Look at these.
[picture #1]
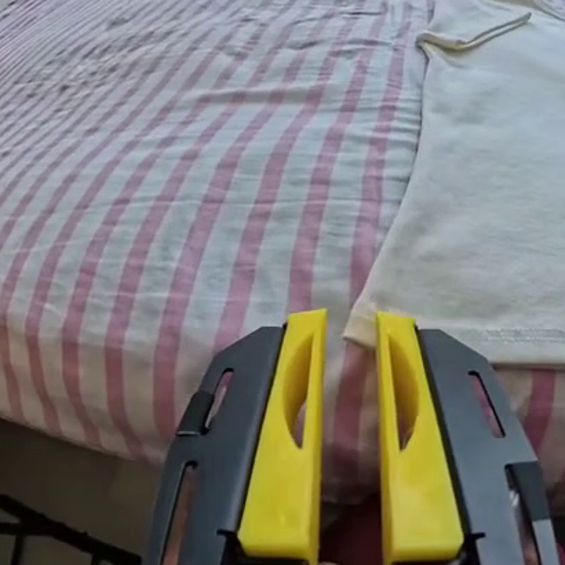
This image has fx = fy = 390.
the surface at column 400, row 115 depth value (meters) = 0.41
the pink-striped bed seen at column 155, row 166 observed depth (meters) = 0.41
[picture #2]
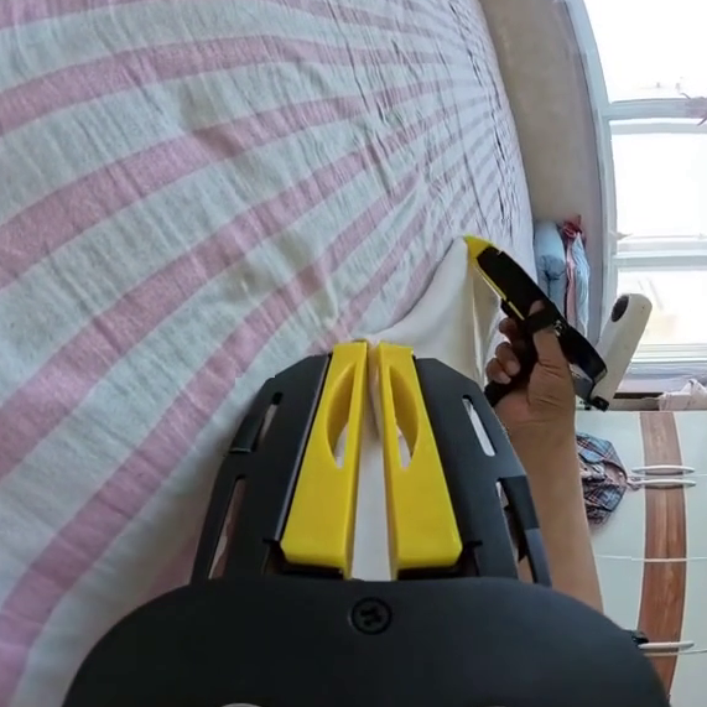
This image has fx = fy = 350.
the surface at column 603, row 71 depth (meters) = 1.38
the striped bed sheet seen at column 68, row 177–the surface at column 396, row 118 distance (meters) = 0.35
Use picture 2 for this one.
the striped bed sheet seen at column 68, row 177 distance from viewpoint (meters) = 0.09
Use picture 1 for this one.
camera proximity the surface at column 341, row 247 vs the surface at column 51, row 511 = surface at column 341, row 247
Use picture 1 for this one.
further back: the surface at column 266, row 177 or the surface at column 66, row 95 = surface at column 66, row 95
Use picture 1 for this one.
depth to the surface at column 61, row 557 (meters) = 0.86
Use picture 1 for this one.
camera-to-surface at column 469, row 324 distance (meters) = 0.25
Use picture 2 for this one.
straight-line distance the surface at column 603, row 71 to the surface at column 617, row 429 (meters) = 2.69
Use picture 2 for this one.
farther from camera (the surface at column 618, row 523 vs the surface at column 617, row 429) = surface at column 617, row 429
